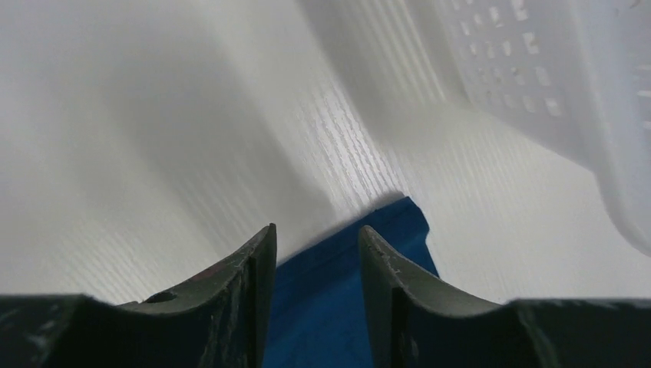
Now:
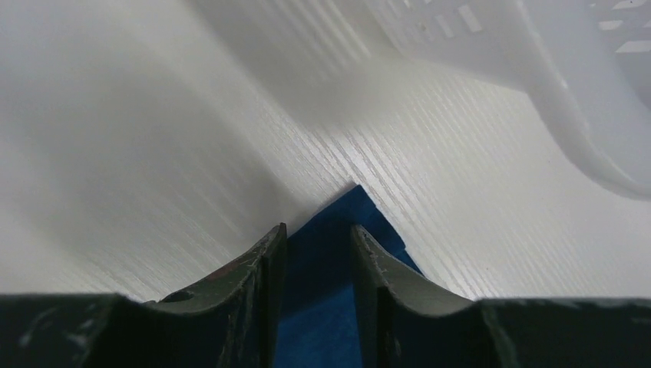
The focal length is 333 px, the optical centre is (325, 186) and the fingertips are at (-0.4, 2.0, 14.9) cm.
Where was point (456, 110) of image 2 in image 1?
[503, 159]
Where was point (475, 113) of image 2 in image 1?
[518, 164]
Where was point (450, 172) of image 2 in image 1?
[486, 209]
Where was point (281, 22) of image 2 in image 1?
[380, 58]
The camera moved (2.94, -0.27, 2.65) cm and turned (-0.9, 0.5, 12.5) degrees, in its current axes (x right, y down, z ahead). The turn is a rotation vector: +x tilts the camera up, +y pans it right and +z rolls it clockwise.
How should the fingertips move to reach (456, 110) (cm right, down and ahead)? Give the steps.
In image 1: (503, 159)
Lens distortion: small
Without the rotation = (503, 159) rotated by (0.9, -0.5, -12.5) degrees = (489, 116)
Parallax in x = 489 - 456 = 33 px
Pixels from centre = 489 - 325 = 164 px
Depth = (focal length * move right - pixels from centre * move ahead) / parallax = (333 * 2.94 - 164 * 2.65) / 33 = (979.02 - 434.6) / 33 = 544.42 / 33 = 16.5 cm
Right of the camera = (x - centre x) * depth / focal length = (456 - 325) * 16.5 / 333 = 6.5 cm
Down from the camera = (y - centre y) * depth / focal length = (110 - 186) * 16.5 / 333 = -3.8 cm
Offset = (right, down, depth) - fingertips = (6.5, -3.8, 16.5) - (-0.4, 2.0, 14.9) = (6.9, -5.8, 1.6) cm
Would the fingertips close on that exact spot? no
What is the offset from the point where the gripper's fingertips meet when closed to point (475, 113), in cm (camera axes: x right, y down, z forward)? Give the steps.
In image 1: (518, 164)
Lens distortion: small
Without the rotation = (518, 164) rotated by (0.9, -0.5, -12.5) degrees = (505, 118)
Parallax in x = 505 - 475 = 30 px
Pixels from centre = 505 - 325 = 180 px
Depth = (focal length * move right - pixels from centre * move ahead) / parallax = (333 * 2.94 - 180 * 2.65) / 30 = (979.02 - 477) / 30 = 502.02 / 30 = 16.7 cm
Right of the camera = (x - centre x) * depth / focal length = (475 - 325) * 16.7 / 333 = 7.5 cm
Down from the camera = (y - centre y) * depth / focal length = (113 - 186) * 16.7 / 333 = -3.7 cm
Offset = (right, down, depth) - fingertips = (7.5, -3.7, 16.7) - (-0.4, 2.0, 14.9) = (7.9, -5.7, 1.8) cm
Would the fingertips close on that exact spot? no
